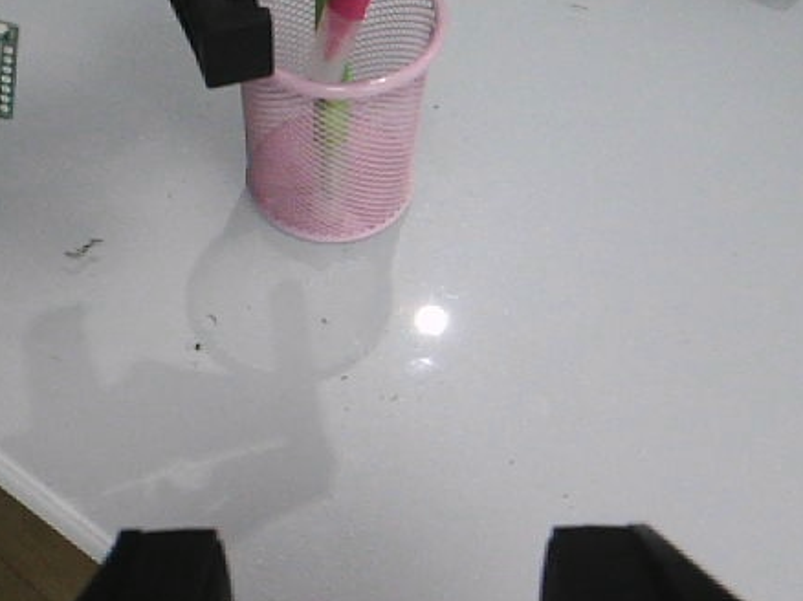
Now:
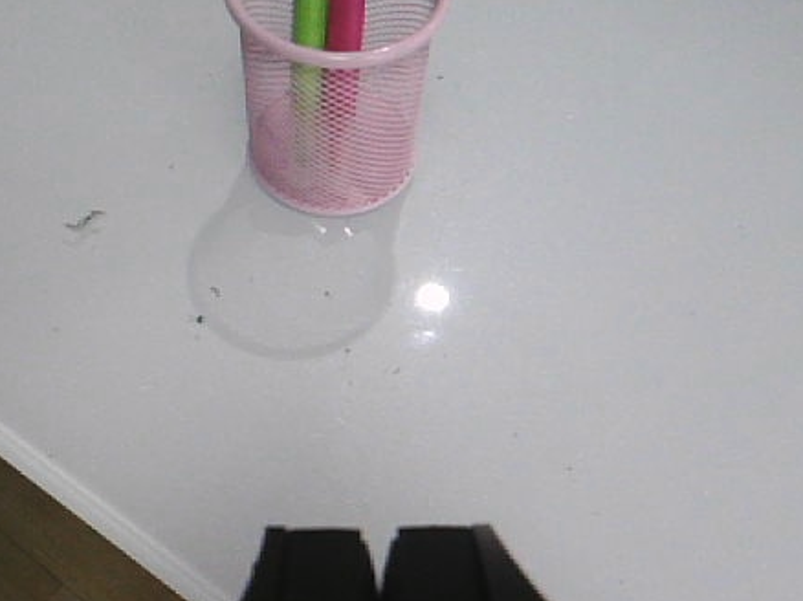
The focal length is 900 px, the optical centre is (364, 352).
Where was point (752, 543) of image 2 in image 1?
[750, 571]
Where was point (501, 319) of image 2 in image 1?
[498, 346]
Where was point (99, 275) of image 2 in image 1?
[98, 302]
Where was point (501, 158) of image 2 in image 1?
[497, 186]
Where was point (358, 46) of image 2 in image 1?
[354, 77]
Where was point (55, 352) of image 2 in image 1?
[53, 379]
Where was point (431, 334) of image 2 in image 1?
[428, 361]
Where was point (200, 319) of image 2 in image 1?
[198, 346]
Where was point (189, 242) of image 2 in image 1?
[187, 269]
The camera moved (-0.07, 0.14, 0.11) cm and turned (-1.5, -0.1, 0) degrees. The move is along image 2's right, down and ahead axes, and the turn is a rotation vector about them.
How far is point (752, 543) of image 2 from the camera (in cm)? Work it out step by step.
In image 1: (750, 571)
Lens distortion: small
With the camera's turn undone = (750, 571) rotated by (1.5, 0.1, 0) degrees = (750, 546)
Shift in y = 546 - 543 = 3 px, too small to triangulate
Depth ≈ 35.6 cm
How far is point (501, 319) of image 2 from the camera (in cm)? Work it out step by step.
In image 1: (498, 346)
Lens distortion: small
With the camera's turn undone = (498, 346) rotated by (1.5, 0.1, 0) degrees = (500, 322)
Shift in y = 322 - 319 = 3 px, too small to triangulate
Depth ≈ 39.9 cm
